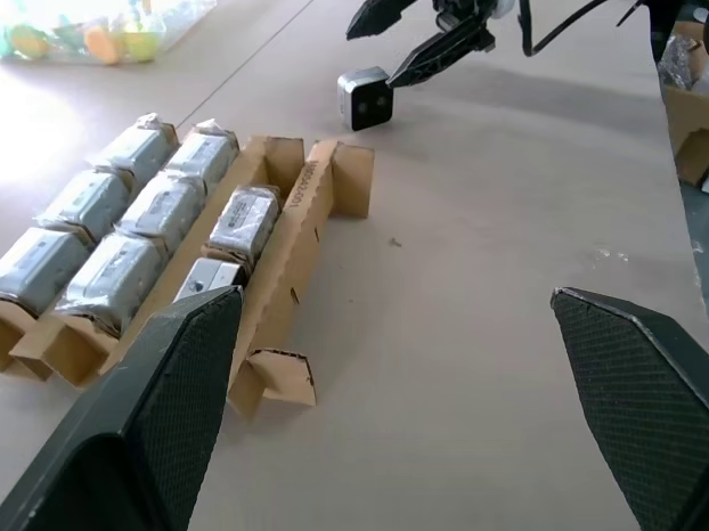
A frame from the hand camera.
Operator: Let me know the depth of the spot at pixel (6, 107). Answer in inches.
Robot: About 14.9 inches.
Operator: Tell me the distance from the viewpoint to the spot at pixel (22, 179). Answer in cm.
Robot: I'd say 31.3 centimetres.
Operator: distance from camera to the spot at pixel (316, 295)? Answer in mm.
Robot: Maybe 251 millimetres.
